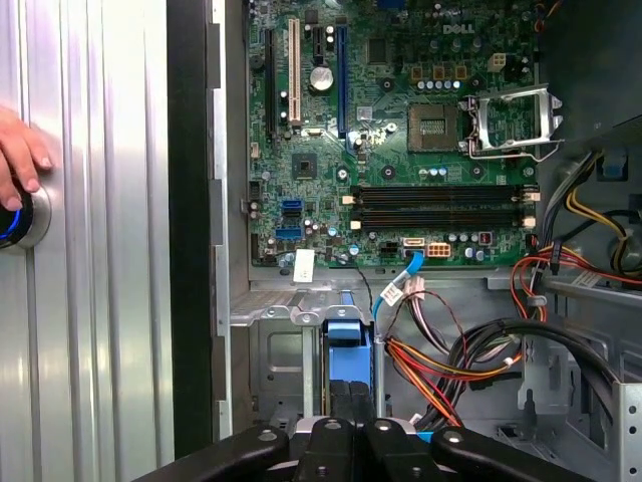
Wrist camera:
the disk near [346, 346] or the round blue-lit button near [20, 222] farther away = round blue-lit button
the point at [365, 425] camera range (cm) = 11.8
the point at [401, 229] distance to camera (cm) = 33.9
the point at [509, 66] z distance from camera (cm) = 33.4
